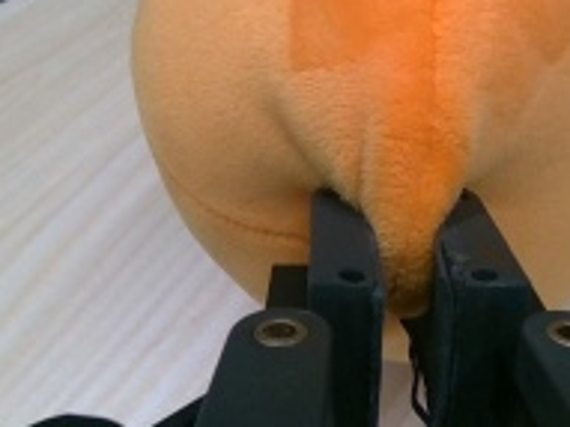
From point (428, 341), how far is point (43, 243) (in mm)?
179

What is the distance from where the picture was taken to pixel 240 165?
102 millimetres

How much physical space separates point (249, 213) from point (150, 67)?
0.029 meters

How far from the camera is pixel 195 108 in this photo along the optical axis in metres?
0.100

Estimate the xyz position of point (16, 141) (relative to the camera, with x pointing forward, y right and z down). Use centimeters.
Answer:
(26.7, -10.7, -2.9)

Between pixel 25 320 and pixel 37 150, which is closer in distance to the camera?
pixel 25 320

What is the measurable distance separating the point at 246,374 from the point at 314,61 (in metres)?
0.047

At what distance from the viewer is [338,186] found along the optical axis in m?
0.095

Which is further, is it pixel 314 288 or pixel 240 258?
pixel 240 258

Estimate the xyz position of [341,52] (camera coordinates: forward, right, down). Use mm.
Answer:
(97, 9, -24)

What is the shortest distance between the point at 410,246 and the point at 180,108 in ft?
0.136

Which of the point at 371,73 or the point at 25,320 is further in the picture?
the point at 25,320

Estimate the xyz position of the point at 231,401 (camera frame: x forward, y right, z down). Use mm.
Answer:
(63, -5, 18)

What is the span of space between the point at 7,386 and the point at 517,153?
0.171m

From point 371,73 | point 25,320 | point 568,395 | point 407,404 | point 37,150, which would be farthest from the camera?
point 37,150

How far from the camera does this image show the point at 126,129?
265 mm

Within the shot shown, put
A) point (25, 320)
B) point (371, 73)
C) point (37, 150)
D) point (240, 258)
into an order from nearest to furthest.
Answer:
point (371, 73)
point (240, 258)
point (25, 320)
point (37, 150)

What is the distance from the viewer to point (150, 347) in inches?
8.08

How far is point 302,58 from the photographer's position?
92 mm

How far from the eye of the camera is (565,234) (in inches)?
4.73

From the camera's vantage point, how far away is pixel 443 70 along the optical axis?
9.5 centimetres

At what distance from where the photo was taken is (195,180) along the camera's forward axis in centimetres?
11.1
